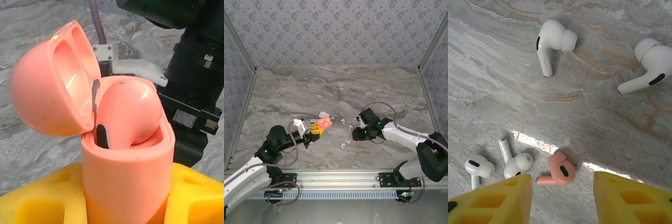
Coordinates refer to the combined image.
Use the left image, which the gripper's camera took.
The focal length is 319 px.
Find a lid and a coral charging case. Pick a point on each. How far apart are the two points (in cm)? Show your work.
Lid: pixel (56, 82), depth ~ 7.0 cm
Coral charging case: pixel (124, 154), depth ~ 6.9 cm
Difference across the image ~ 2.2 cm
Depth difference = 7.0 - 6.9 = 0.1 cm
Straight-line distance = sqrt(difference across the image**2 + depth difference**2) = sqrt(2.2**2 + 0.1**2) = 2.2 cm
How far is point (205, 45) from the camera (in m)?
0.278
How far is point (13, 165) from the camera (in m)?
0.378
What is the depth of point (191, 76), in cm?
28.3
